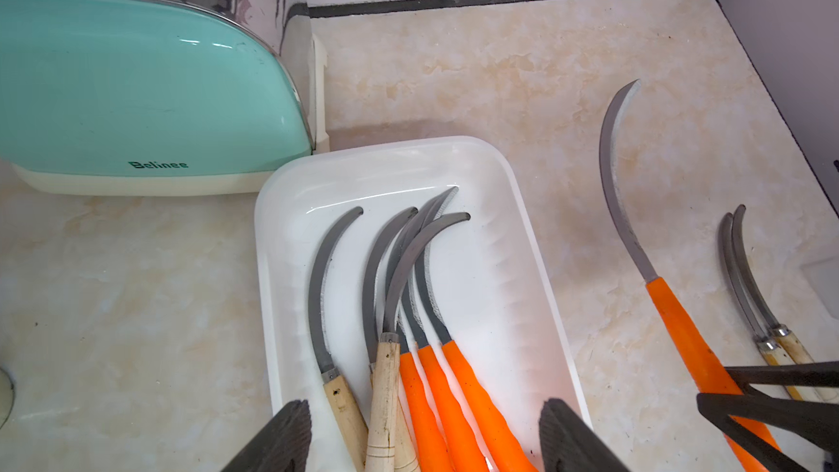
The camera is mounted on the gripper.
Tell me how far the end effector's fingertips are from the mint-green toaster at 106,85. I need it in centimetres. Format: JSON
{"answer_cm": 26.0}

